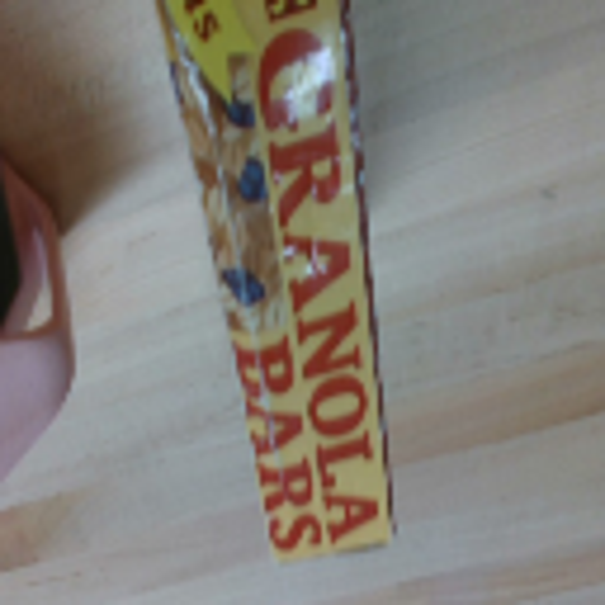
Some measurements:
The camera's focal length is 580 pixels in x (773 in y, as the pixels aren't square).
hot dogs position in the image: No hot dogs in this image
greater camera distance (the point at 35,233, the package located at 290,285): The point at 35,233
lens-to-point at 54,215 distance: 25.5 cm
